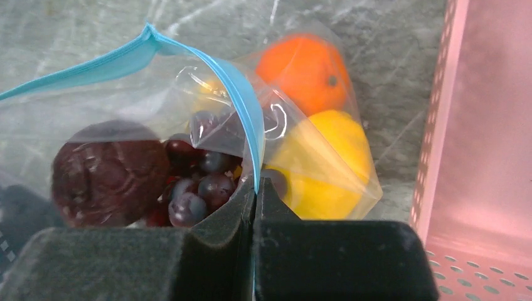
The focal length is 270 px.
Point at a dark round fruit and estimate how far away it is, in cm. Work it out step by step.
Pixel: (216, 162)
Edges: (199, 161), (234, 161)
Span in the image = 234 − 199 = 35 px
Real span ≈ 2.4 cm
Depth = focal length × real span / span in the image = 270 × 2.4 / 35 = 18.5 cm
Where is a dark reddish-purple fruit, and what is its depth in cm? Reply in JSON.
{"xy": [110, 175], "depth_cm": 15.2}
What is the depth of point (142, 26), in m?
0.315
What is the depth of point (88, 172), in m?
0.148
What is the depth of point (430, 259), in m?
0.202
